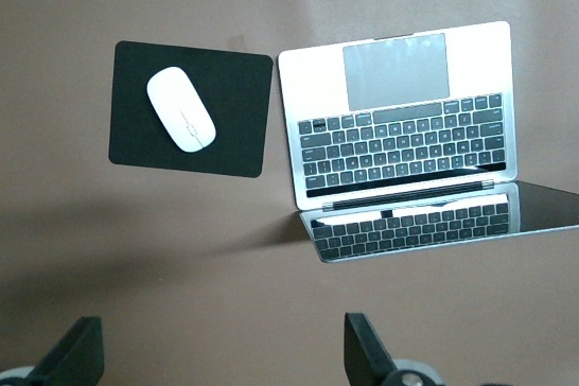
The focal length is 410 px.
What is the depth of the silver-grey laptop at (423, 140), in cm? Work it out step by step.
True size ≈ 30.0 cm
Endpoints: (291, 158), (513, 128)
Size in the image = √((513 − 291)² + (158 − 128)²) = 224 px
Depth = focal length × true size ÷ size in the image = 410 × 30.0 ÷ 224 = 54.9 cm
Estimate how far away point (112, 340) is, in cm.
58.2
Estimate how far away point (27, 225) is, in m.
0.560
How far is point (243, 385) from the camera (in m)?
0.593
